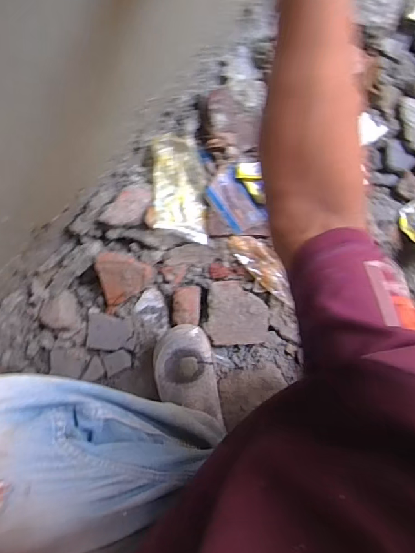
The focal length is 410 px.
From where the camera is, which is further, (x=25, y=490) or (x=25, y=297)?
(x=25, y=297)

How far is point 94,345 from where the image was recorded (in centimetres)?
70.6

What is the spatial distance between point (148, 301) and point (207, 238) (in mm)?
149

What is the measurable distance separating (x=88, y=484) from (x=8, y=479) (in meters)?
0.075

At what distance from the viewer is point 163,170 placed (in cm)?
68.1

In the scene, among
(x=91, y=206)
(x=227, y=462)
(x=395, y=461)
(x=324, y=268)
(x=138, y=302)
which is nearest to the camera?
(x=395, y=461)

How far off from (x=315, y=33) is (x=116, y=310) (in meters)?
0.554

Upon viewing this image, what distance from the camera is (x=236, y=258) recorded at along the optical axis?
28.22 inches

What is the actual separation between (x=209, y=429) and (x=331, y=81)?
461 millimetres

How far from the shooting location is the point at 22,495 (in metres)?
0.321

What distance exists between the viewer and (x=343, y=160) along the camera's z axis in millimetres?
287

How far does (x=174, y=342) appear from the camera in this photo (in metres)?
0.639

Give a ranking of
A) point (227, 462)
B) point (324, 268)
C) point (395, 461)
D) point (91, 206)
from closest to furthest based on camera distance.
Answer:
point (395, 461) → point (324, 268) → point (227, 462) → point (91, 206)

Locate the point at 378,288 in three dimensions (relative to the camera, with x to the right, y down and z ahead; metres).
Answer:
(0.107, 0.007, 0.257)

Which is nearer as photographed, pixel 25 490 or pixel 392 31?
pixel 25 490

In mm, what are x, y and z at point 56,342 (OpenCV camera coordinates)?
(-255, 111, 696)

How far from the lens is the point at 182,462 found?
1.517 ft

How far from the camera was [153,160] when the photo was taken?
690mm

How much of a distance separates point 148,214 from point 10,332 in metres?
0.308

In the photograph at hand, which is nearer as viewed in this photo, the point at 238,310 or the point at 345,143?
the point at 345,143

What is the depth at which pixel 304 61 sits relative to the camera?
266 millimetres

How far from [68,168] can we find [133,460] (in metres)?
0.347

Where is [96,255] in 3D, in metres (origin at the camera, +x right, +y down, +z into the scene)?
(-0.176, -0.033, 0.655)
